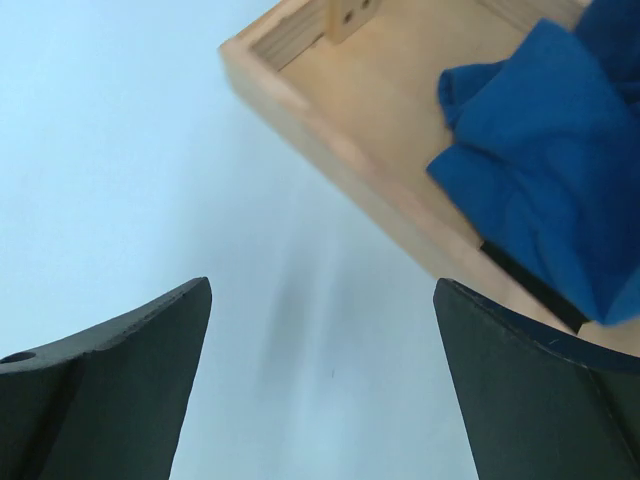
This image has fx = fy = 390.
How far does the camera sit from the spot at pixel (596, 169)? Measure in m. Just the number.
0.234
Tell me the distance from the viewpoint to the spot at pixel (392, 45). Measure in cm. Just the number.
34.4
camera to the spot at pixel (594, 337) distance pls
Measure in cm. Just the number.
26.9
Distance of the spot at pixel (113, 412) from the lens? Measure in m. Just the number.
0.083
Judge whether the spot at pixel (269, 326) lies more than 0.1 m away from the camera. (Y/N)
Y
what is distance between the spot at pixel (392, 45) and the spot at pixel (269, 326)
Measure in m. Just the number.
0.263
